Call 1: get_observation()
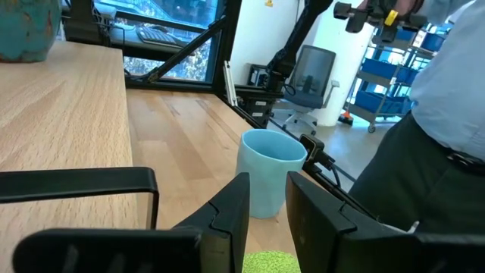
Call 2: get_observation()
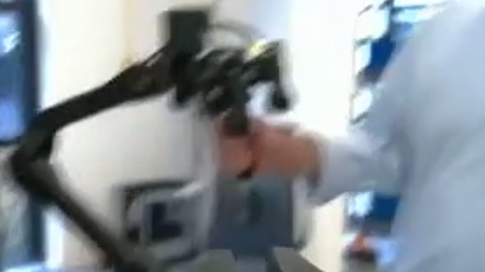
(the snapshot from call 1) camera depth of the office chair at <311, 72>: 290.8 cm.
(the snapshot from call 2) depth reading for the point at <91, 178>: 275.4 cm.
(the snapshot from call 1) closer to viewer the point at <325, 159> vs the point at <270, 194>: The point at <270, 194>.
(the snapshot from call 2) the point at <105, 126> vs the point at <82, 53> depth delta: 45.7 cm.
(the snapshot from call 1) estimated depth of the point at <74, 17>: 52.5 cm.
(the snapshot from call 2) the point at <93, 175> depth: 275.8 cm.
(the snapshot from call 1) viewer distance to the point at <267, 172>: 29.7 cm.
